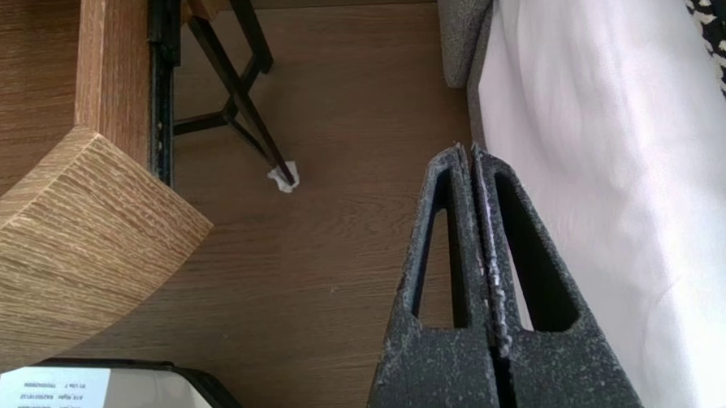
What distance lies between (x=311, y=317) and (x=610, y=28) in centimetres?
61.4

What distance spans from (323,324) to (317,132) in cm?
31.5

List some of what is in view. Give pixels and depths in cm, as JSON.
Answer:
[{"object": "bed sheet", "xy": [601, 154], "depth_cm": 27.8}, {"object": "floor", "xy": [325, 130], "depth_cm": 88.9}]

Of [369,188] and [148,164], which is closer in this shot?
[148,164]

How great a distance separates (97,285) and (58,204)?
0.194ft

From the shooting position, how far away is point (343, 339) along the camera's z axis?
769 mm

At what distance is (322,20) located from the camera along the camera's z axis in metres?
0.97

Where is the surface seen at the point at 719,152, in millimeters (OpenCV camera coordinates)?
(166, -24, 226)

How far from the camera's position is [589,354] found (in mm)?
75

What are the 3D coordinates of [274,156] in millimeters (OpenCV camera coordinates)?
(-126, -68, 766)

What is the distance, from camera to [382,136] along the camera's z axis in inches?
34.53

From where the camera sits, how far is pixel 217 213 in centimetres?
85.4

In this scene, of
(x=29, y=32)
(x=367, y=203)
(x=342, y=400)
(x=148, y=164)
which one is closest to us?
(x=148, y=164)

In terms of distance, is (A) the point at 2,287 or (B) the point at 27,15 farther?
(B) the point at 27,15

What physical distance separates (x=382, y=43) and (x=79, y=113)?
2.368ft

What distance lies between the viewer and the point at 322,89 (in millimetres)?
918

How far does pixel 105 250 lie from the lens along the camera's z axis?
271 mm

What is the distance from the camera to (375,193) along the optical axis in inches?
33.19
